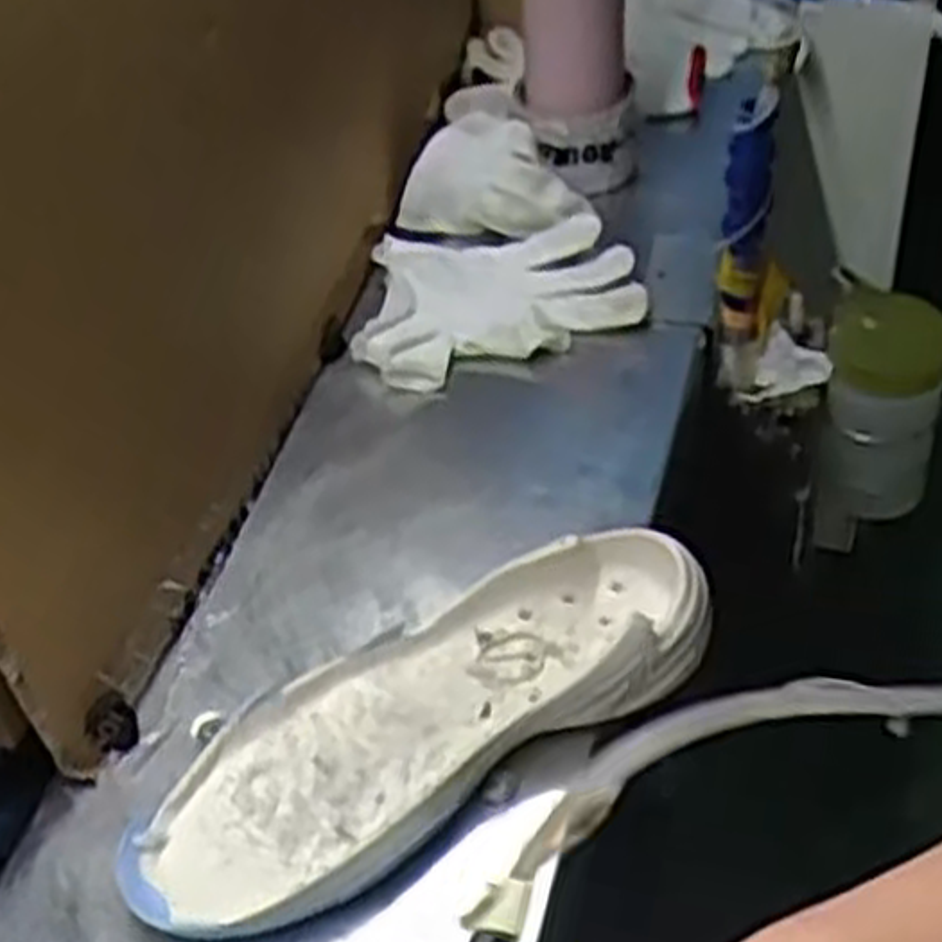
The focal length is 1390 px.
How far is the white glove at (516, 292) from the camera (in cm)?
84.8
